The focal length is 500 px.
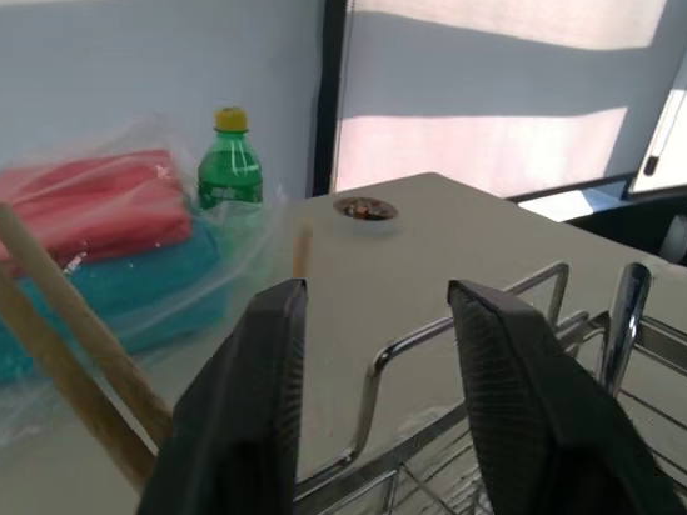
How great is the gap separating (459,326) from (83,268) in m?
0.30

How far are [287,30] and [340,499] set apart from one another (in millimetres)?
802

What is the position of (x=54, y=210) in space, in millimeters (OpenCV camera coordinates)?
(-222, -36, 371)

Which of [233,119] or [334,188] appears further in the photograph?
[334,188]

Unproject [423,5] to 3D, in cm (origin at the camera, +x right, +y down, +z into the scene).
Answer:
(14.9, -47.1, 92.2)

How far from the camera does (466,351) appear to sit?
0.10 metres

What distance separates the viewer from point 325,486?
0.12m

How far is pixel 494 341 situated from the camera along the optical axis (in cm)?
7.8

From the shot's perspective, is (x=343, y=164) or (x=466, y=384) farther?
(x=343, y=164)

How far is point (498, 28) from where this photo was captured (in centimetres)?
105.2

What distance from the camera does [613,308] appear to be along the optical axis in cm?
21.0

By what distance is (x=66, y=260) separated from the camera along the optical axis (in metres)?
0.33

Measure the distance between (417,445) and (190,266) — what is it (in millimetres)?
255

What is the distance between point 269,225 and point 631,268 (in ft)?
0.88

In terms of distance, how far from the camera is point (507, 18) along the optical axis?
3.450 ft

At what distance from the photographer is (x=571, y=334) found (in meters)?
0.19

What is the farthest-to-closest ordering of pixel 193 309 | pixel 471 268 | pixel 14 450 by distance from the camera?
pixel 471 268 > pixel 193 309 > pixel 14 450

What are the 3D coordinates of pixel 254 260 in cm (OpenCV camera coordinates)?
(-6.9, 0.2, 38.4)

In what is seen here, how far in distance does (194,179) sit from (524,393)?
440 millimetres

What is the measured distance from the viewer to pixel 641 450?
65 millimetres

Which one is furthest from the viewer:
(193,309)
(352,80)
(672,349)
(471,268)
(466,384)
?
(352,80)

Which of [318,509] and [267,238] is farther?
[267,238]

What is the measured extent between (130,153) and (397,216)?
34.0 cm
